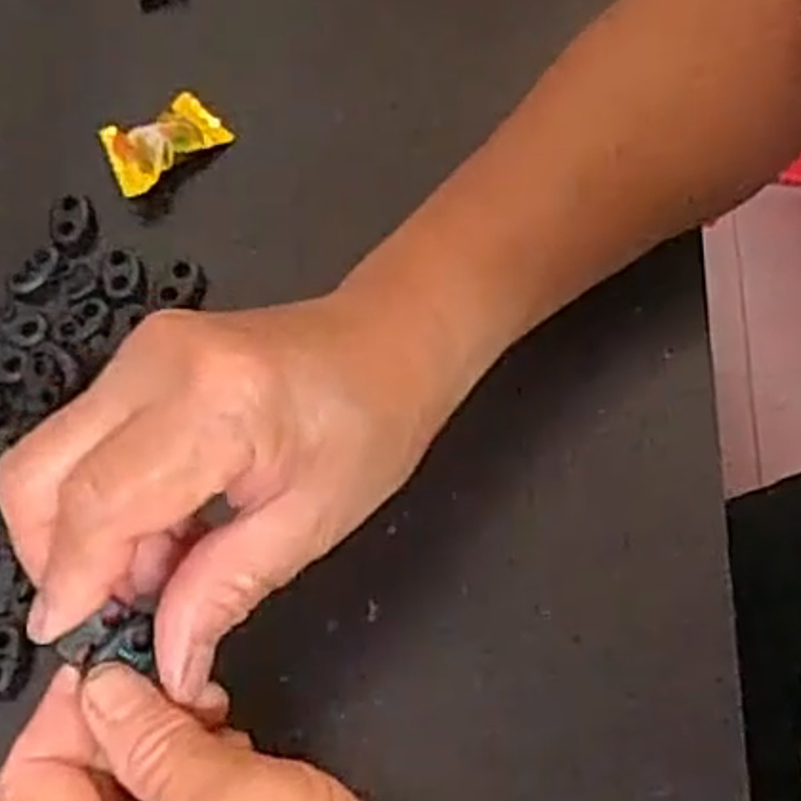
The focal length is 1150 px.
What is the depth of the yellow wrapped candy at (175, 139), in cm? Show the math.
Edge pixels: (112, 176), (223, 121)
Real size ≈ 4.5 cm
Size in pixels = √((223 - 112)² + (176 - 121)²) = 124 px
Distance from the camera = focal length × real size / size in pixels = 1150 × 4.5 / 124 = 41.7 cm
